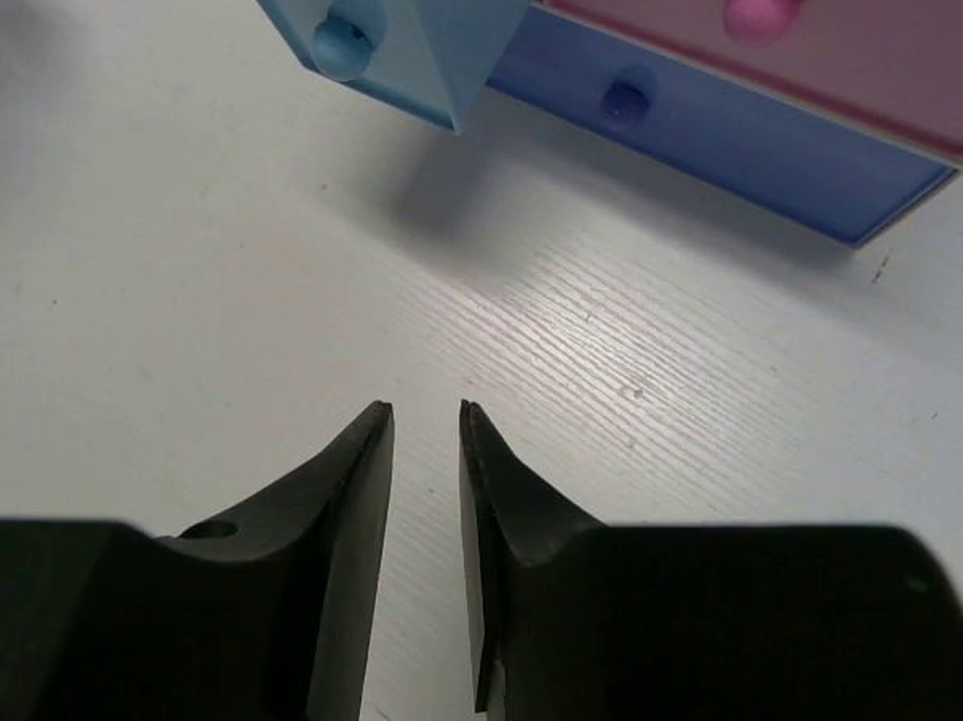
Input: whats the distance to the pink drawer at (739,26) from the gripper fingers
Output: 13.9 centimetres
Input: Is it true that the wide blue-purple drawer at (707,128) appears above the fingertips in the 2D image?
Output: yes
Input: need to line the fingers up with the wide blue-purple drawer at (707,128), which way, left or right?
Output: right
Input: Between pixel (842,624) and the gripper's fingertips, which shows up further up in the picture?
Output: the gripper's fingertips
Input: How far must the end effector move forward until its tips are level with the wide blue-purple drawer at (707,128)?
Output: 14.6 centimetres
